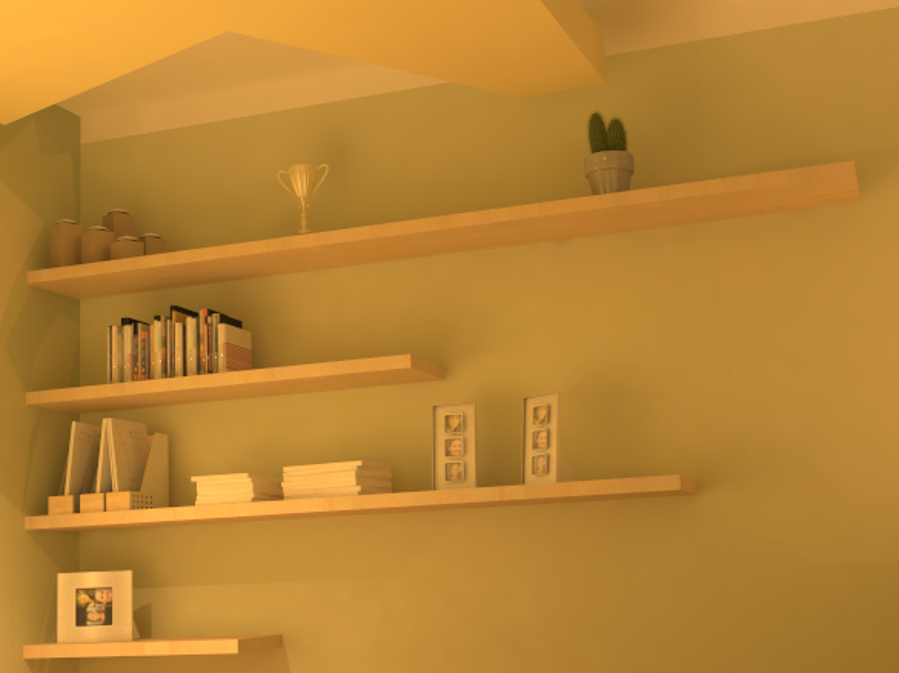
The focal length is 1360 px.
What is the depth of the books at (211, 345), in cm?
437.1
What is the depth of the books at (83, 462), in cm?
445.3
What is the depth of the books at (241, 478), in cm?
425.7
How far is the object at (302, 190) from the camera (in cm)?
434.2
